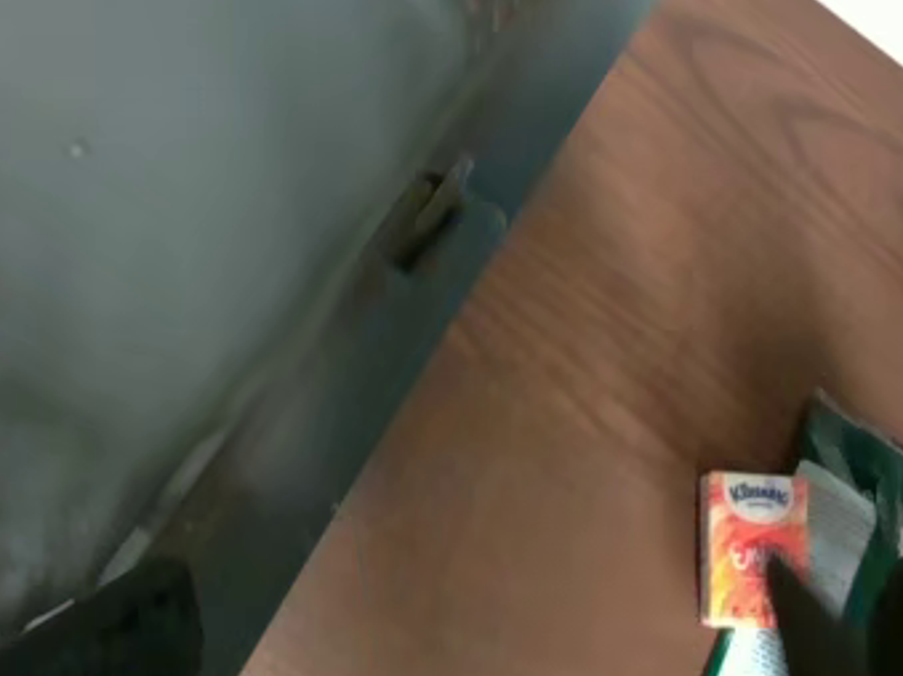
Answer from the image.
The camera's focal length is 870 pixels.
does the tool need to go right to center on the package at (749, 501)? Yes.
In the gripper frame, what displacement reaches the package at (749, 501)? Right by 4.3 inches, down by 8.1 inches and forward by 10.6 inches.
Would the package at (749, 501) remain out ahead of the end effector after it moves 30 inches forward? No.
